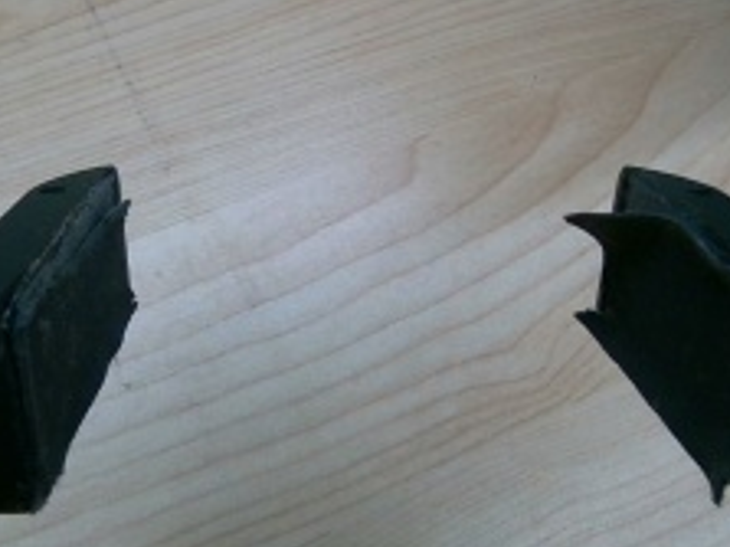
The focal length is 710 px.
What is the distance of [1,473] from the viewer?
7.6 cm

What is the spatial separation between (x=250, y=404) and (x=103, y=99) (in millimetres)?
102

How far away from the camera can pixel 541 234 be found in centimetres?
20.1

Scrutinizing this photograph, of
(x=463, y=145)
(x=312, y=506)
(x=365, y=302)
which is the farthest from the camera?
(x=463, y=145)

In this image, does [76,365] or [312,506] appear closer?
[76,365]

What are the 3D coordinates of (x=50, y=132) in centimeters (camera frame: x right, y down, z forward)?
(-9.0, -4.0, 19.5)

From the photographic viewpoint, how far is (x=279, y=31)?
8.80 inches

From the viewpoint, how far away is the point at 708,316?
0.087 meters

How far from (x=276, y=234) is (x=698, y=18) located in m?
0.172

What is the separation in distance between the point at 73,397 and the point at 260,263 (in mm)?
100

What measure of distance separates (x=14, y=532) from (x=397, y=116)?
14.7 cm

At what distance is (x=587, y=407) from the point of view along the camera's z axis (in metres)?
0.179

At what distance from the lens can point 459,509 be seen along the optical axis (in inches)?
6.46

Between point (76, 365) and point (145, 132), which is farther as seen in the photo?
point (145, 132)

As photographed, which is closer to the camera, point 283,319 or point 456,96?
point 283,319

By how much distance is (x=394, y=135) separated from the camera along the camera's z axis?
0.210m

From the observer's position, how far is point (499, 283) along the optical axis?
192mm

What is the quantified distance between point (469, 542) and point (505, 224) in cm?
8.4

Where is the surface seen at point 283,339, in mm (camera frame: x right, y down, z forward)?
(-21, 16, 176)

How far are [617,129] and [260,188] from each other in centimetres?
11.2

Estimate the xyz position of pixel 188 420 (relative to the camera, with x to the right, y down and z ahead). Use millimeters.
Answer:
(-41, 34, 164)

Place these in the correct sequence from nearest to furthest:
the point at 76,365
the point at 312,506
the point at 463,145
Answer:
1. the point at 76,365
2. the point at 312,506
3. the point at 463,145

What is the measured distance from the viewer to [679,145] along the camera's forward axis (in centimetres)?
22.3
